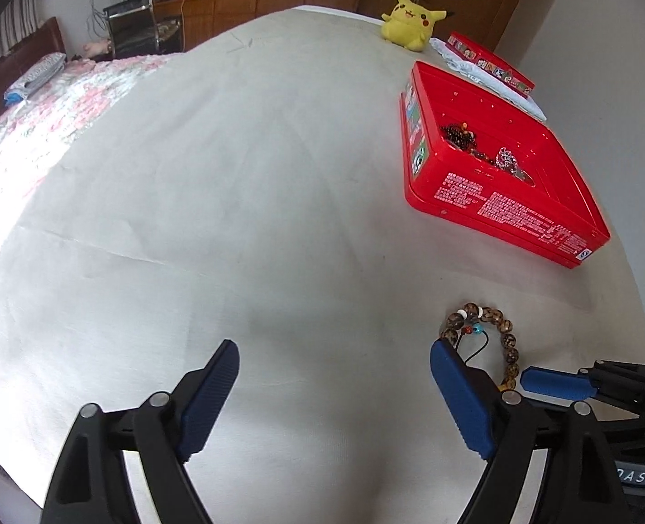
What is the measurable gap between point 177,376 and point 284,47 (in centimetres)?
51.2

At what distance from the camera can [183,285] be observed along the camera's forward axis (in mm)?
154

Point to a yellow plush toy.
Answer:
(409,21)

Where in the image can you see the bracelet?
(509, 343)

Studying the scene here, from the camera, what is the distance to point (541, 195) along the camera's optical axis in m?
0.173

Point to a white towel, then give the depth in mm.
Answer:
(490,84), 532 mm

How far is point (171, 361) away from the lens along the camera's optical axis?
0.427 feet

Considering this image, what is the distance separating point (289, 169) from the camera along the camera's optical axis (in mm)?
219

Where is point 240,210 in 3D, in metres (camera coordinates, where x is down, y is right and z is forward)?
(-0.037, -0.059, 0.189)

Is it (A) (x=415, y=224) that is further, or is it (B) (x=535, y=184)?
(B) (x=535, y=184)

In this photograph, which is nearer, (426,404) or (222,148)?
(426,404)

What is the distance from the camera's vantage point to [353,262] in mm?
183

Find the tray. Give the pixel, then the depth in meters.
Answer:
[507, 211], 0.198 meters

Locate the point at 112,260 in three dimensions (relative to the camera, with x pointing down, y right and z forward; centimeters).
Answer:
(-0.2, -14.5, 15.1)

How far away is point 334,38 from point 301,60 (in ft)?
0.684

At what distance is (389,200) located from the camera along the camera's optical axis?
0.723 ft

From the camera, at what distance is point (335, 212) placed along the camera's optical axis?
202 mm

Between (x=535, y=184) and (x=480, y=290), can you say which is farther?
(x=535, y=184)

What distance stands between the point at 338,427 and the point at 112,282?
165 mm

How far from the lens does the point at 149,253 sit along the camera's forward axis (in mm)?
160

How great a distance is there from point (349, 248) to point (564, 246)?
23.7 cm
